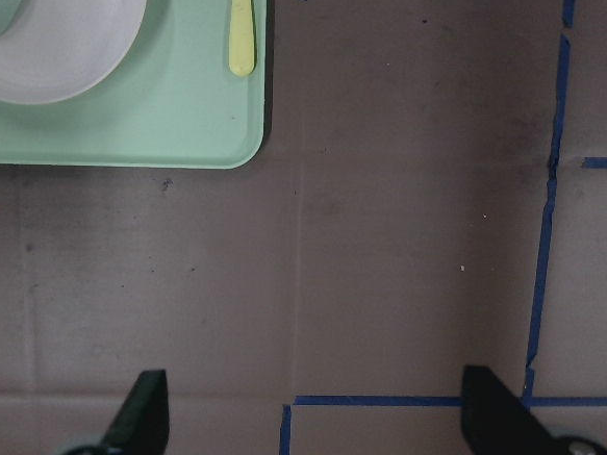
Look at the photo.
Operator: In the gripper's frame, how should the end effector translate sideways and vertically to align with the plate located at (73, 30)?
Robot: 18.6 centimeters left, then 17.8 centimeters up
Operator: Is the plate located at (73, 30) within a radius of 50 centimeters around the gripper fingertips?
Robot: yes
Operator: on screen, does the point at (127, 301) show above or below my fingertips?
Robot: above
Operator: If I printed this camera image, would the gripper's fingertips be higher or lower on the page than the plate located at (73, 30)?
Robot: lower
